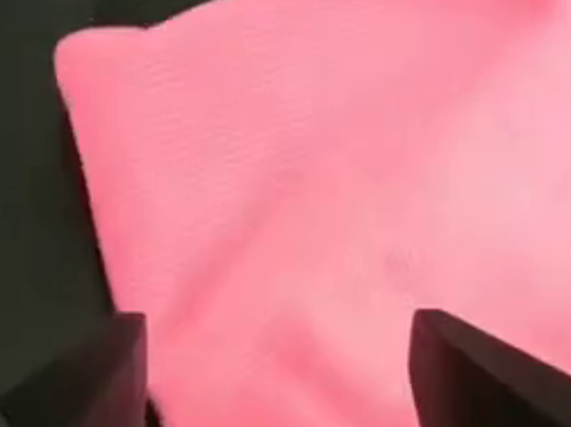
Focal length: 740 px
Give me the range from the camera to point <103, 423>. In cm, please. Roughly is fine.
8 cm

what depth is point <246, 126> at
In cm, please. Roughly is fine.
18 cm

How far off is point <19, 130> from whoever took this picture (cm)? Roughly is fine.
17 cm

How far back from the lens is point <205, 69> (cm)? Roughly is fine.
18 cm

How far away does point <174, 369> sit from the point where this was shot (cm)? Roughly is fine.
15 cm

